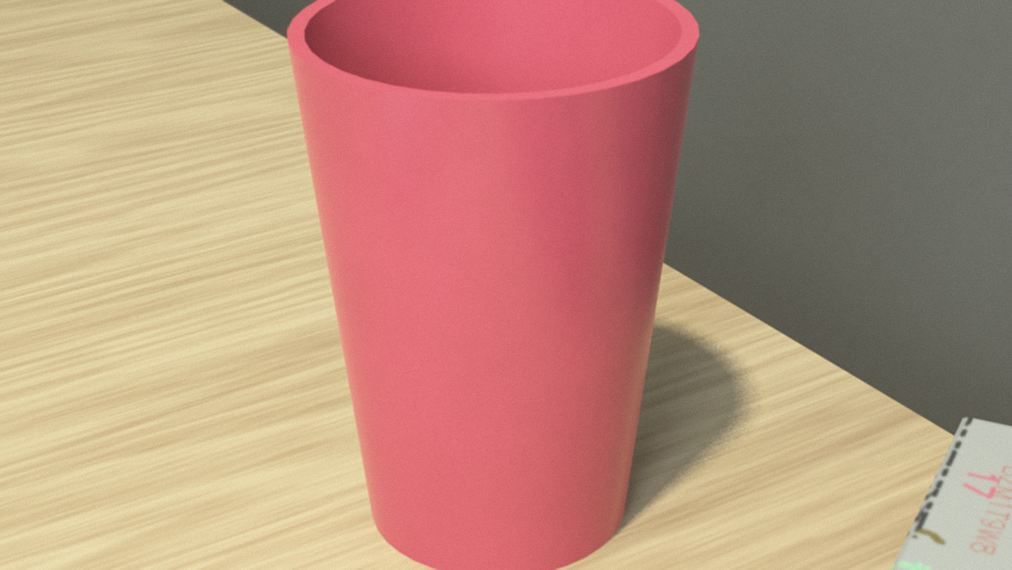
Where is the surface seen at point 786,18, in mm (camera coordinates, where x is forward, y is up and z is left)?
(698, 102, -107)

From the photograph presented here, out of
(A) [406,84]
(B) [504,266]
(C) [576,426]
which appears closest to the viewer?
(B) [504,266]

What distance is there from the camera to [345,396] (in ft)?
1.36

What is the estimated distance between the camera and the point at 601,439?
342mm

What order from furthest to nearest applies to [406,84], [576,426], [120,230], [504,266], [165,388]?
[120,230] > [165,388] > [406,84] > [576,426] > [504,266]

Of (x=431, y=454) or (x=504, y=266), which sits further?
(x=431, y=454)

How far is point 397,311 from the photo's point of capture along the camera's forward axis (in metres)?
0.32

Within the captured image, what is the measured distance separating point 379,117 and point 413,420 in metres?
0.06

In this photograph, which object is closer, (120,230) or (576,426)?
(576,426)

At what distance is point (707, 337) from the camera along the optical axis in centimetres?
43.7

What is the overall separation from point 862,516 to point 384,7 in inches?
5.48

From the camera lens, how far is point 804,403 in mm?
409

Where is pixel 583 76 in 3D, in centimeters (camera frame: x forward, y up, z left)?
(36.0, 4.1, -1.5)

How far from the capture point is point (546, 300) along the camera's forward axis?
12.50 inches

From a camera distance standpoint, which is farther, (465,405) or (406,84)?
(406,84)

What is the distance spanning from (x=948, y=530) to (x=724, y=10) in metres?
0.51

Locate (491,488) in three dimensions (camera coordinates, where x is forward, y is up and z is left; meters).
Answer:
(0.339, -0.038, 0.003)

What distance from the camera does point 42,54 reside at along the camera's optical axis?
0.62 metres

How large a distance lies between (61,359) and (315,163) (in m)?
0.13

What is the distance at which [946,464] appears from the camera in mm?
250

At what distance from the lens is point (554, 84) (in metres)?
0.36

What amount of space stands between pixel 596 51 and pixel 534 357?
0.07 metres

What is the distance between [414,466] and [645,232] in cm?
6.3
